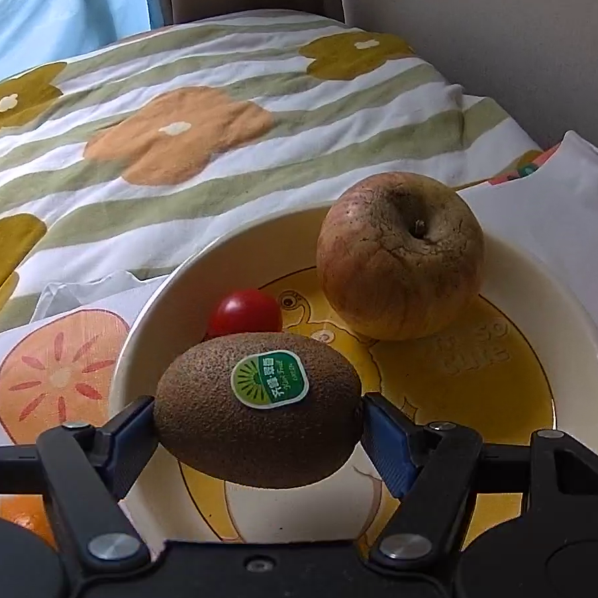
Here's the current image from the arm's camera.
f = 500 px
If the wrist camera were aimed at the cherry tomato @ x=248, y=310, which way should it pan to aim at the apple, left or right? Right
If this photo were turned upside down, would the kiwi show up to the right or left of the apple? Right
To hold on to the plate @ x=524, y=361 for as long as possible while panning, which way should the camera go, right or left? Right
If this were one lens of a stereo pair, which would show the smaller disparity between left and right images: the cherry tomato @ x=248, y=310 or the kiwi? The cherry tomato
